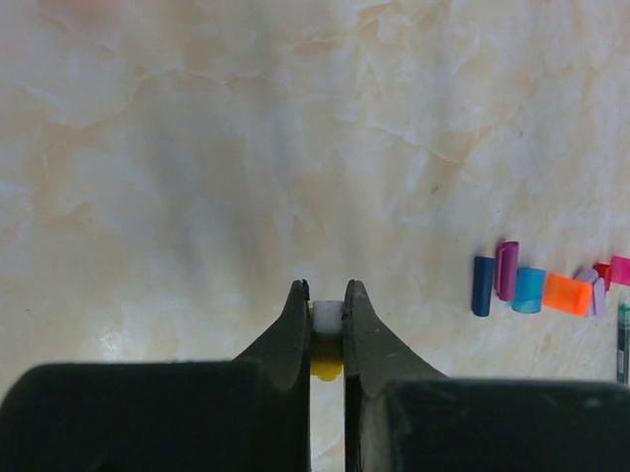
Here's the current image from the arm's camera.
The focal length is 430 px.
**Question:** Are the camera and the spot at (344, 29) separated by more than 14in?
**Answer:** No

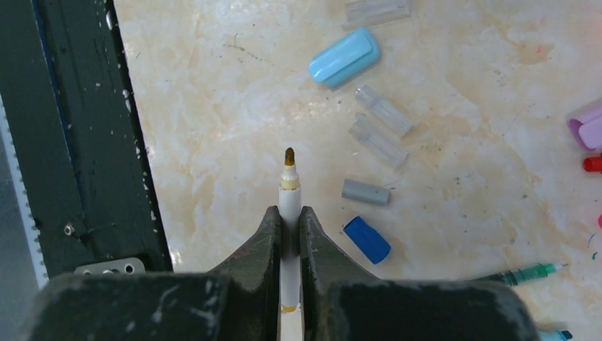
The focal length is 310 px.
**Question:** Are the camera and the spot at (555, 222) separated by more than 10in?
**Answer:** No

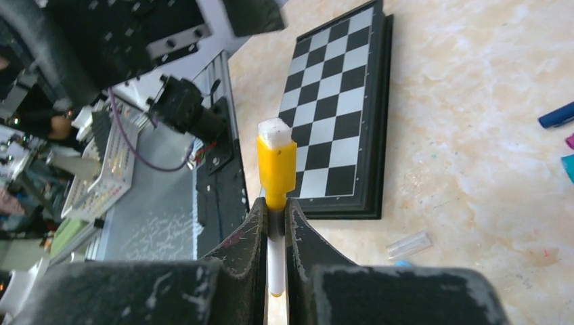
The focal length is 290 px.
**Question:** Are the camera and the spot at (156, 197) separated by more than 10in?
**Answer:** Yes

